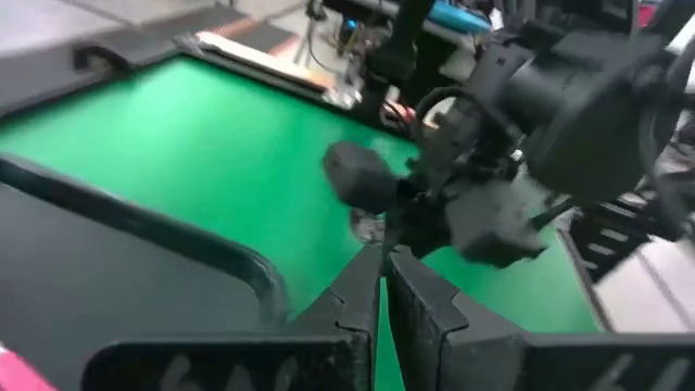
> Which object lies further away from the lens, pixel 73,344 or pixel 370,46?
pixel 370,46
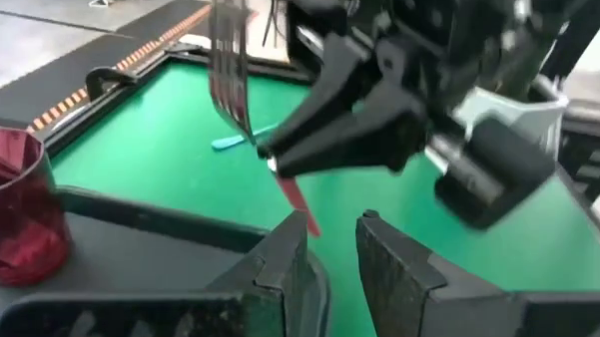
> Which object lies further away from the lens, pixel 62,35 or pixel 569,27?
pixel 62,35
